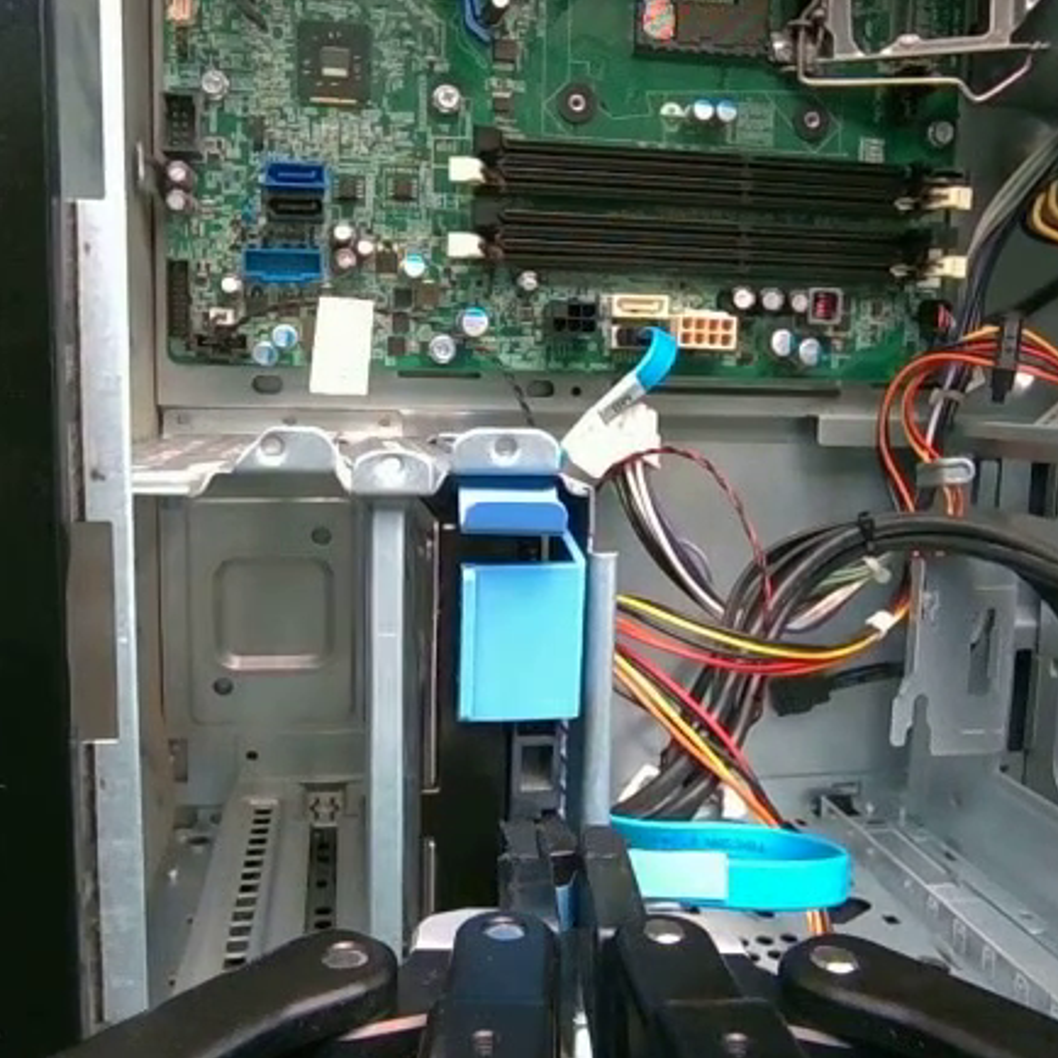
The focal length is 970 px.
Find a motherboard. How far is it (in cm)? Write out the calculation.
Pixel: (520, 123)
Edge pixels: (159, 141), (954, 141)
Size in pixels = 954 - 159 = 795 px
True size ≈ 24.2 cm
Distance = focal length × true size / size in pixels = 970 × 24.2 / 795 = 29.5 cm
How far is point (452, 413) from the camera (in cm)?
29.4
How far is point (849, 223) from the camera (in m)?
0.300
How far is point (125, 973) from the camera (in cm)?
14.4
